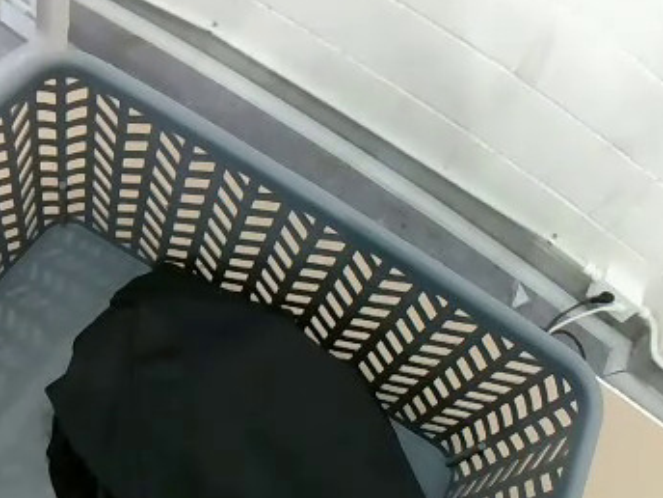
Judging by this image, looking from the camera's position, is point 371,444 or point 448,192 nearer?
point 371,444

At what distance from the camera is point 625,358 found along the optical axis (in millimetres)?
1646

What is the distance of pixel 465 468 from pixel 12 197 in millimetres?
287

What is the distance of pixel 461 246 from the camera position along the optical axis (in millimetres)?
1689

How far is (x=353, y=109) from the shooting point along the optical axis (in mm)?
1694

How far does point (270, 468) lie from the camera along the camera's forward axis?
234 millimetres

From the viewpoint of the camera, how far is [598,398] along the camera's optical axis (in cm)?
29.4

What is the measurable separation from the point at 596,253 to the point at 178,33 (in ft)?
3.896

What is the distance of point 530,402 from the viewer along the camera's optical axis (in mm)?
327

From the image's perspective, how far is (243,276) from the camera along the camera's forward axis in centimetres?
36.1

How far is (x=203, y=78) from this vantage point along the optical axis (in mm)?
1717

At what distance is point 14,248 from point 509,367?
26.9cm

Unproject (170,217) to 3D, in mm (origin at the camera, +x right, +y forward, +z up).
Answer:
(-83, 353, 17)

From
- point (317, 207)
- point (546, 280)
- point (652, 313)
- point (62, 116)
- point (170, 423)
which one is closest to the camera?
point (170, 423)

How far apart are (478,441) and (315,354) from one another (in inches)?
5.42

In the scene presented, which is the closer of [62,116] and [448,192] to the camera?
[62,116]

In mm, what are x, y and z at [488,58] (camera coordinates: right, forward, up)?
(333, 1417, 404)

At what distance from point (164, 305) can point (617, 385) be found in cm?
158.3

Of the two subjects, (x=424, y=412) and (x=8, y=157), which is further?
(x=424, y=412)

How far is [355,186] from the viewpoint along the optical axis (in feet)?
5.503

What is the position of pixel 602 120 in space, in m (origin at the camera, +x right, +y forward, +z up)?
(0.568, 1.377, 0.277)

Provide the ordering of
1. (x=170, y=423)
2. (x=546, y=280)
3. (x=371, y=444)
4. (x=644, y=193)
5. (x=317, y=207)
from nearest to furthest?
(x=170, y=423) < (x=371, y=444) < (x=317, y=207) < (x=644, y=193) < (x=546, y=280)

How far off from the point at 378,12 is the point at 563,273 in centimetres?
77.4
